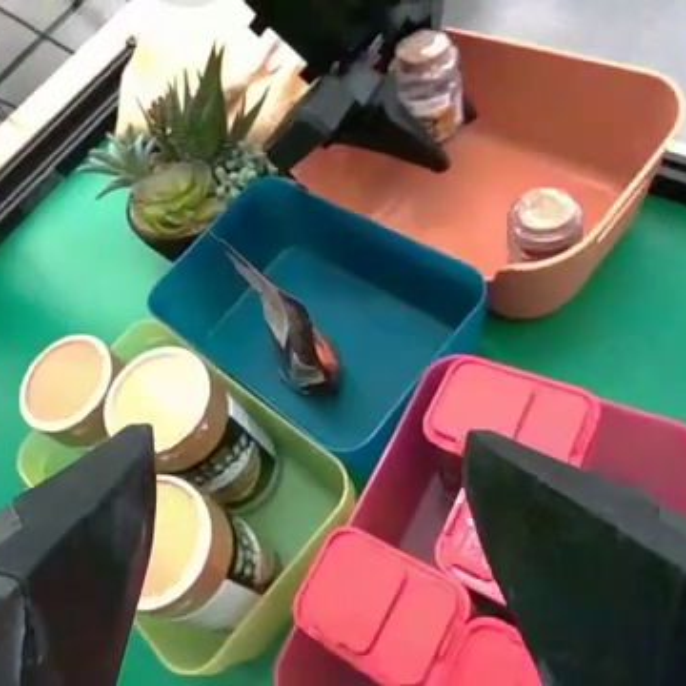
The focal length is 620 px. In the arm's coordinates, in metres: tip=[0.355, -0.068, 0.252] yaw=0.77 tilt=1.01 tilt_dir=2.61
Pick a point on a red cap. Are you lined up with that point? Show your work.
Red cap: at (382, 608)
Where the gripper would land if lowered vertically: (450, 616)
Offset right in the picture: about -0.026 m
Offset up in the picture: about 0.005 m
Picture right, in the arm's axes = (cos(yaw), sin(yaw)) = (cos(0.77), sin(0.77)) = (0.718, 0.696)
Picture up, in the arm's axes = (-sin(yaw), cos(yaw)) = (-0.696, 0.718)
Move = offset right * picture right + offset up * picture up = -0.026 * (0.718, 0.696) + 0.005 * (-0.696, 0.718) = (-0.022, -0.015) m
Target = tip + move = (0.355, -0.068) + (-0.022, -0.015) = (0.333, -0.083) m
Length of the move = sqrt((-0.022)^2 + (-0.015)^2) = 0.027 m
Lined up (within 0.02 m)? 0.027 >= 0.02, so no
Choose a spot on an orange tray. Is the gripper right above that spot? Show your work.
Orange tray: at (580, 115)
Where the gripper would land if lowered vertically: (450, 616)
Offset right in the picture: about 0.124 m
Offset up in the picture: about 0.289 m
Picture right, in the arm's axes = (cos(yaw), sin(yaw)) = (cos(0.77), sin(0.77)) = (0.718, 0.696)
Picture up, in the arm's axes = (-sin(yaw), cos(yaw)) = (-0.696, 0.718)
Move = offset right * picture right + offset up * picture up = 0.124 * (0.718, 0.696) + 0.289 * (-0.696, 0.718) = (-0.112, 0.294) m
Target = tip + move = (0.355, -0.068) + (-0.112, 0.294) = (0.243, 0.226) m
Length of the move = sqrt((-0.112)^2 + 0.294^2) = 0.315 m
Lined up (within 0.02 m)? 0.315 >= 0.02, so no
